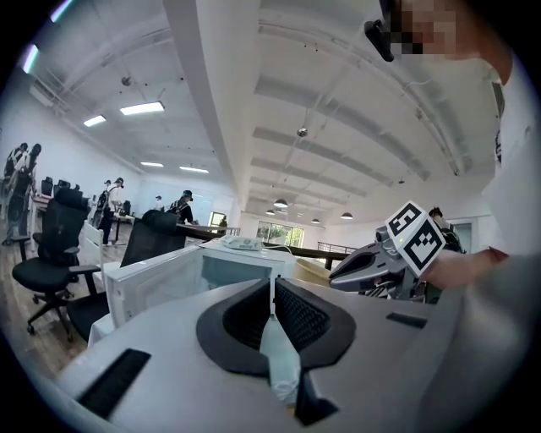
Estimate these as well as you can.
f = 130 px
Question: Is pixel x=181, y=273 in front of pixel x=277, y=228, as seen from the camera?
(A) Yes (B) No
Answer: (A) Yes

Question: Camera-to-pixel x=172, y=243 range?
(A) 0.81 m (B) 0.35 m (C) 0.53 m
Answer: (A) 0.81 m

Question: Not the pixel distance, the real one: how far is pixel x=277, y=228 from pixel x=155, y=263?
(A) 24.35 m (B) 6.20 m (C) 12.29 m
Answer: (B) 6.20 m

